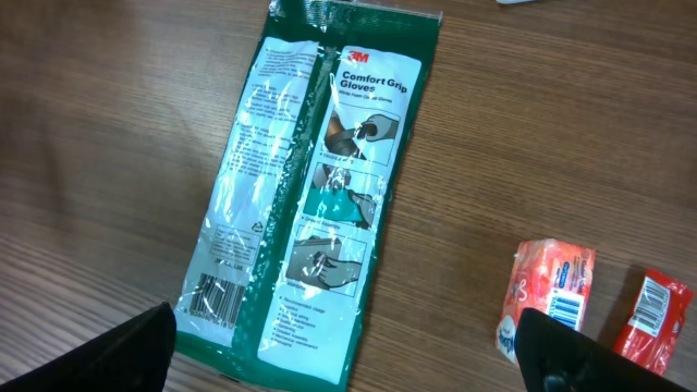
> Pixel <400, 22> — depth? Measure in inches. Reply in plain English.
From the lens, pixel <400, 22> is about 10.8 inches away.
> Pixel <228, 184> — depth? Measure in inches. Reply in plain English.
From the lens, pixel <228, 184> is about 10.4 inches away.
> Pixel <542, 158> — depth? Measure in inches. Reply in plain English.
From the lens, pixel <542, 158> is about 9.8 inches away.
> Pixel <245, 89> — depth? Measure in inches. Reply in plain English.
From the lens, pixel <245, 89> is about 11.0 inches away.
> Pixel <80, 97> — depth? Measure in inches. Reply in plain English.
From the lens, pixel <80, 97> is about 12.4 inches away.
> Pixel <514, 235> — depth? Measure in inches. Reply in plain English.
From the lens, pixel <514, 235> is about 9.6 inches away.
